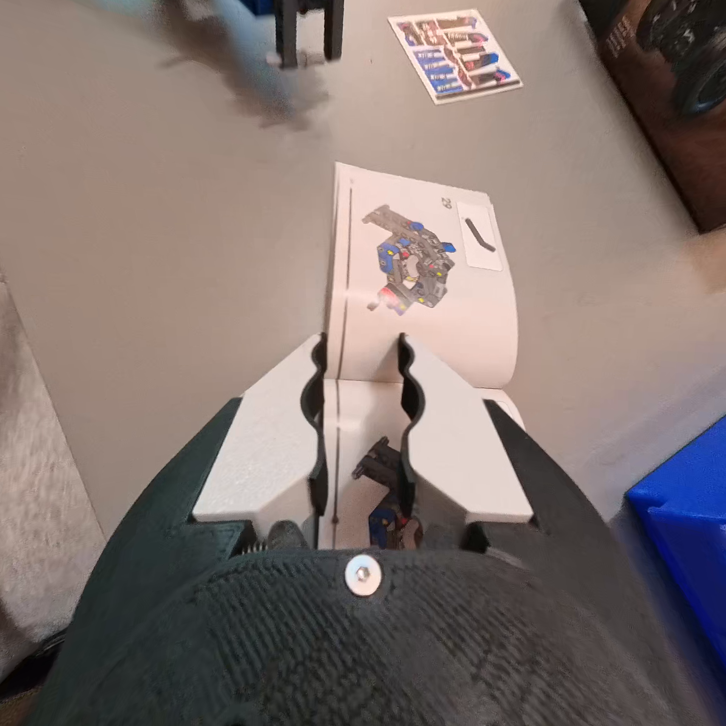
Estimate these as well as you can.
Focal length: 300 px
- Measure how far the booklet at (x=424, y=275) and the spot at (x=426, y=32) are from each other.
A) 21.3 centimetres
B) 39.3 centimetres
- A
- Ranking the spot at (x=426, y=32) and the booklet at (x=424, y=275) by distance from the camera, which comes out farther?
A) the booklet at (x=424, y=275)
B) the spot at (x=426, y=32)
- B
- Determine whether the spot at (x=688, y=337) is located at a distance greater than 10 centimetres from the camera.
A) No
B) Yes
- B
